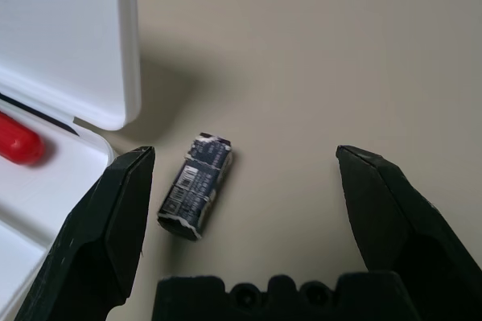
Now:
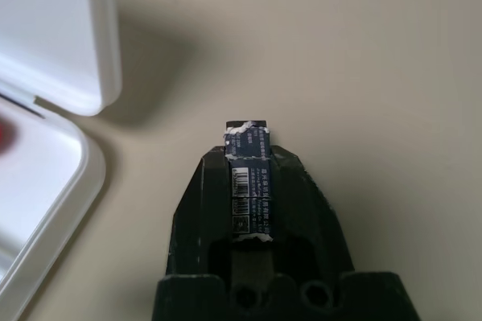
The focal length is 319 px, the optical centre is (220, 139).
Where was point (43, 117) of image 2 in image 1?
[78, 135]
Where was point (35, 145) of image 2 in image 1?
[70, 157]
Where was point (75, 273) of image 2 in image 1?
hidden
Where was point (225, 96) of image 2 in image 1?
[226, 117]
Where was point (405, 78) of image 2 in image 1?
[380, 98]
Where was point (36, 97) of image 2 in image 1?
[74, 118]
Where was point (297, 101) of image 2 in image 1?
[286, 119]
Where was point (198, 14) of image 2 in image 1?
[204, 53]
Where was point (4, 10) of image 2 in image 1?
[55, 52]
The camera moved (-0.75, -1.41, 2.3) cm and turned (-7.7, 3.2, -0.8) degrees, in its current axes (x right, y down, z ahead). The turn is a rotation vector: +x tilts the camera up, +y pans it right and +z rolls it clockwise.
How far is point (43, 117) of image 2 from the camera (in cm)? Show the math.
In image 1: (78, 135)
Lens distortion: small
Without the rotation = (78, 135) rotated by (7.7, -3.2, 0.8) degrees = (55, 89)
Disparity in y = 89 - 117 = -28 px
Pixels from centre = 89 - 139 = -50 px
Depth = (focal length * move down - pixels from centre * move ahead) / disparity = (319 * (-1.41) - (-50) * 2.3) / (-28) = (-449.79 - (-115)) / (-28) = -334.79 / (-28) = 12.0 cm
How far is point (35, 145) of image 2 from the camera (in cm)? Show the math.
In image 1: (70, 157)
Lens distortion: small
Without the rotation = (70, 157) rotated by (7.7, -3.2, 0.8) degrees = (47, 112)
Disparity in y = 112 - 145 = -33 px
Pixels from centre = 112 - 139 = -27 px
Depth = (focal length * move down - pixels from centre * move ahead) / disparity = (319 * (-1.41) - (-27) * 2.3) / (-33) = (-449.79 - (-62.1)) / (-33) = -387.69 / (-33) = 11.7 cm
